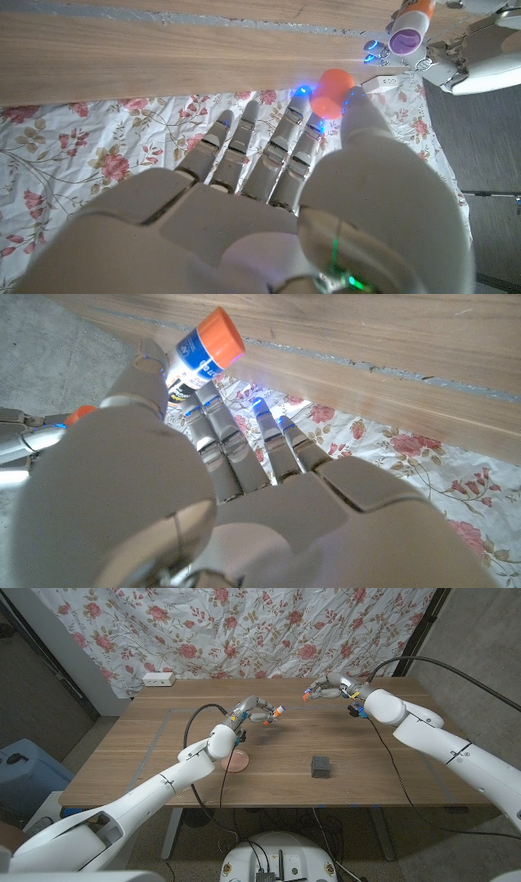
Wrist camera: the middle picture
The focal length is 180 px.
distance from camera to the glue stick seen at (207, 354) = 10.5 centimetres
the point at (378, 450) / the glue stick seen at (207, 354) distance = 46.7 centimetres
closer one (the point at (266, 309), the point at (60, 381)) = the point at (266, 309)
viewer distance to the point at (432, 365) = 18.8 centimetres
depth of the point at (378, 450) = 43.9 centimetres
